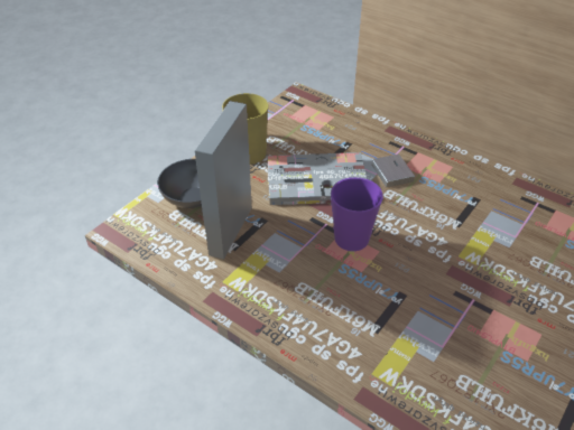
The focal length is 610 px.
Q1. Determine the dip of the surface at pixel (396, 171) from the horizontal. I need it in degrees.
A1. 1 degree

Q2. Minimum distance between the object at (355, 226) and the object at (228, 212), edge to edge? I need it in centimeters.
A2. 14 cm

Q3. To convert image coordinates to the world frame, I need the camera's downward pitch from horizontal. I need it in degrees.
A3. 44 degrees

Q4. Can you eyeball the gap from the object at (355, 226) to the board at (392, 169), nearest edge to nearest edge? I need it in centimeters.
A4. 11 cm

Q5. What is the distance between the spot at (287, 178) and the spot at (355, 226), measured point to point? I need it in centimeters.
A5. 19 cm

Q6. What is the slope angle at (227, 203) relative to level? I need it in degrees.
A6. 90 degrees

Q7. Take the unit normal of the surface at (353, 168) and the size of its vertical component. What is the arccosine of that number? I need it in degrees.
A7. 0 degrees

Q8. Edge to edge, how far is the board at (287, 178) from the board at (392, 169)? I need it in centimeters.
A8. 2 cm

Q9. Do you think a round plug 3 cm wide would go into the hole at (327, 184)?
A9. No

